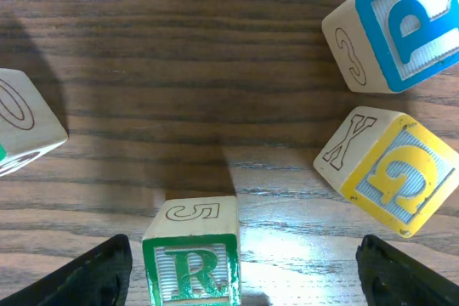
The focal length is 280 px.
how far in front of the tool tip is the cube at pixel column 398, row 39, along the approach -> 9 millimeters
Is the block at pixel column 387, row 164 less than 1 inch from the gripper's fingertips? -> Nope
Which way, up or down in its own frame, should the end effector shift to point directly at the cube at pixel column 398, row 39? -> Up
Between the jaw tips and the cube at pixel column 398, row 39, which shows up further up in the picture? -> The cube at pixel column 398, row 39
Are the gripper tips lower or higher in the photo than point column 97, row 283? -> Higher
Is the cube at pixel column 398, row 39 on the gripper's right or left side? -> Right
